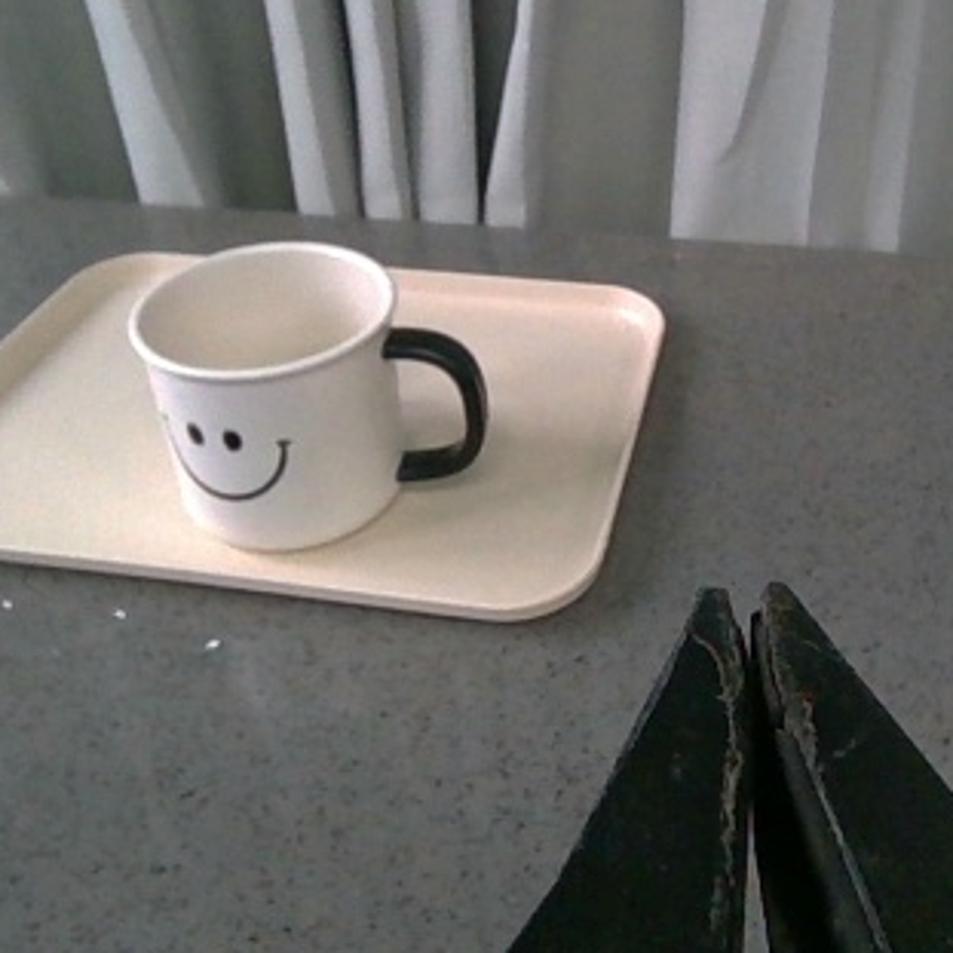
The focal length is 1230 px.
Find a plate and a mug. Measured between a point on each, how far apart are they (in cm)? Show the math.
Plate: pixel (38, 464), depth: about 51.6 cm
Mug: pixel (317, 304), depth: about 49.2 cm
Difference in the image plane: about 14.2 cm
Depth difference = 51.6 - 49.2 = 2.4 cm
Total distance = sqrt(difference in the image plane^2 + depth difference^2) = sqrt(14.2^2 + 2.4^2) = 14.4 cm
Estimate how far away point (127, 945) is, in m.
0.33
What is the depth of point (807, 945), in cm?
7.7
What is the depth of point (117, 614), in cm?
44.2
